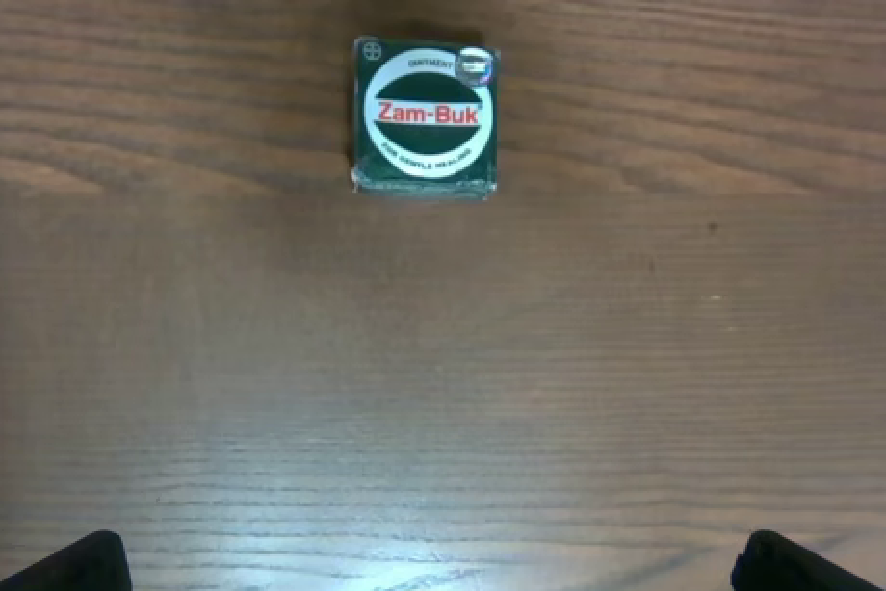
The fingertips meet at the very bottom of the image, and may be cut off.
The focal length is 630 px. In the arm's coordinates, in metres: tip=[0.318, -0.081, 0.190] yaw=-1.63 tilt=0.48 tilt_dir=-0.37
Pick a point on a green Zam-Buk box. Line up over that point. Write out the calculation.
Green Zam-Buk box: at (424, 116)
Going straight down, the gripper lands at: (360, 419)
Offset right in the picture ≈ 0.025 m
Offset up in the picture ≈ 0.134 m
Picture right, in the arm's axes = (cos(yaw), sin(yaw)) = (cos(-1.63), sin(-1.63)) = (-0.059, -0.998)
Picture up, in the arm's axes = (-sin(yaw), cos(yaw)) = (0.998, -0.059)
Move = offset right * picture right + offset up * picture up = 0.025 * (-0.059, -0.998) + 0.134 * (0.998, -0.059) = (0.132, -0.033) m
New position = tip + move = (0.318, -0.081) + (0.132, -0.033) = (0.450, -0.114) m
Distance to move = sqrt(0.132^2 + (-0.033)^2) = 0.136 m
Already lined up (within 0.02 m)? 0.136 >= 0.02, so no
